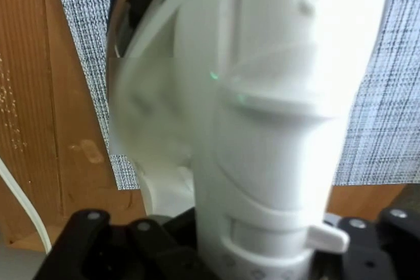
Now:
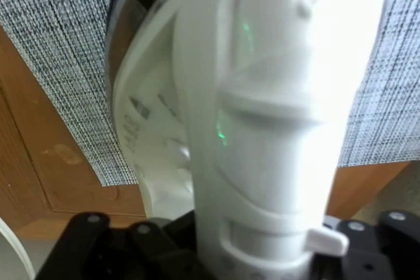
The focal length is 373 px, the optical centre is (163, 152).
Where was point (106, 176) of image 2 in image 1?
[123, 178]
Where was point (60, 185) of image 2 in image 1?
[77, 186]
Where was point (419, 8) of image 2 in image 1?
[407, 29]
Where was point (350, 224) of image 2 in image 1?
on the gripper
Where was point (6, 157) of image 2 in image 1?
[34, 149]
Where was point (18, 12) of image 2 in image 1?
[82, 4]
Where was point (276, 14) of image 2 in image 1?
moved
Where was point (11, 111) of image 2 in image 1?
[51, 100]
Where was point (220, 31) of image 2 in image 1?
moved
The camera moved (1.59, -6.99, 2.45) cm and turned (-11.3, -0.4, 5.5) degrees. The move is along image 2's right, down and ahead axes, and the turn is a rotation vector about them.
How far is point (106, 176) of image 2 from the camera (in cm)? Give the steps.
Same point in image 1: (123, 178)
Lens distortion: small
Corrected for the turn = (123, 178) rotated by (11.3, 0.4, -5.5) degrees = (125, 108)
Disparity in y = 108 - 176 = -68 px
Pixels from centre = 108 - 152 = -44 px
Depth = (focal length · move down - pixels from centre · move ahead) / disparity = (373 · (-6.99) - (-44) · 2.45) / (-68) = (-2607.27 - (-107.8)) / (-68) = -2499.47 / (-68) = 36.8 cm
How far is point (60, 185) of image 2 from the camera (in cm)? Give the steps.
Same point in image 1: (77, 186)
Lens distortion: small
Corrected for the turn = (77, 186) rotated by (11.3, 0.4, -5.5) degrees = (80, 120)
Disparity in y = 120 - 185 = -65 px
Pixels from centre = 120 - 152 = -32 px
Depth = (focal length · move down - pixels from centre · move ahead) / disparity = (373 · (-6.99) - (-32) · 2.45) / (-65) = (-2607.27 - (-78.4)) / (-65) = -2528.87 / (-65) = 38.9 cm
